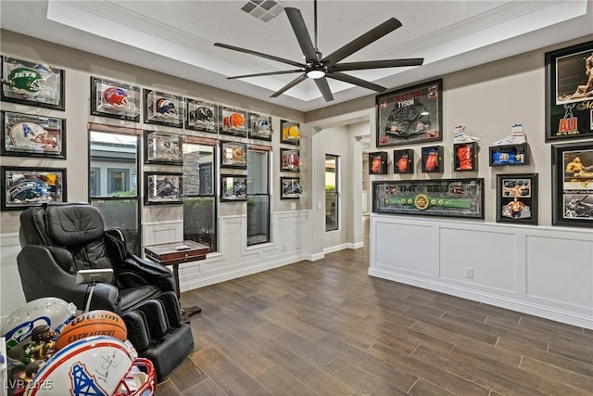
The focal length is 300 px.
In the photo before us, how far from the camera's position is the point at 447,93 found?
4.12 meters

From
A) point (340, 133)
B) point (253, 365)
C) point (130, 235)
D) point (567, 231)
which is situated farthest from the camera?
point (340, 133)

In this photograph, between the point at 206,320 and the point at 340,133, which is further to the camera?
the point at 340,133

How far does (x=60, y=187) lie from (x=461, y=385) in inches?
165

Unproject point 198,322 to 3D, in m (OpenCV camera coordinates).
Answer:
(-1.06, 1.35, 3.24)

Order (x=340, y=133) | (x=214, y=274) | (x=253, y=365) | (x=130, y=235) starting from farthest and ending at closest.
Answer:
(x=340, y=133), (x=214, y=274), (x=130, y=235), (x=253, y=365)

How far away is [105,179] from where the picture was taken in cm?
360

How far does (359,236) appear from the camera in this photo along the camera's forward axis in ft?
24.0

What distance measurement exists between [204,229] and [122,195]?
1254 mm

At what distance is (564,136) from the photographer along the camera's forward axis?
3221 millimetres

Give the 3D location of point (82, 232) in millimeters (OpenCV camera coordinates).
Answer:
(-1991, 320, 2770)

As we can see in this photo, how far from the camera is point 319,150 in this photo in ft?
19.9

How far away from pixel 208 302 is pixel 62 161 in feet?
7.63

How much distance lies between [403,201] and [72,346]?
4.25m

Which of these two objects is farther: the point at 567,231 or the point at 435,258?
the point at 435,258

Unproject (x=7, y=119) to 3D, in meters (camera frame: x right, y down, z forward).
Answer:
(-2.86, -0.78, 2.94)

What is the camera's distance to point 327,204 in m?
6.91

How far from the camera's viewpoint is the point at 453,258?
4.05 metres

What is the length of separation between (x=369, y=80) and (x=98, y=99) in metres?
3.58

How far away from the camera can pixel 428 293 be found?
4117 mm

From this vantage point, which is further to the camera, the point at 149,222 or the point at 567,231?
the point at 149,222

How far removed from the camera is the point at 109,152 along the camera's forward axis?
3.64 metres

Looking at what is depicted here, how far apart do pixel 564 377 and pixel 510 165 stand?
2254 mm
